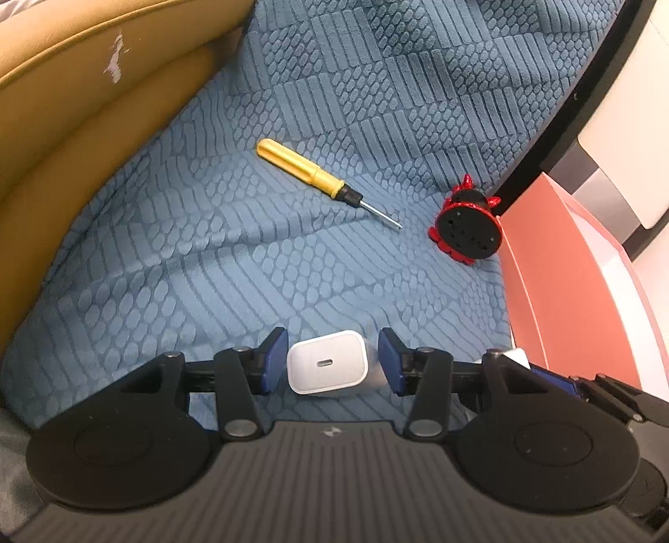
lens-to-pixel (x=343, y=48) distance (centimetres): 28.3
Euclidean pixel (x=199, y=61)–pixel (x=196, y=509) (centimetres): 33.6
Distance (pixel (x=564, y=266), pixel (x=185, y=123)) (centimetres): 40.6
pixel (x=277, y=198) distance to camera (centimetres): 28.2
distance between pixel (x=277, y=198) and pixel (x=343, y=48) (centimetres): 18.4
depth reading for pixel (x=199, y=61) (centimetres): 24.2
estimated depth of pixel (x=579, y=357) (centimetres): 21.7
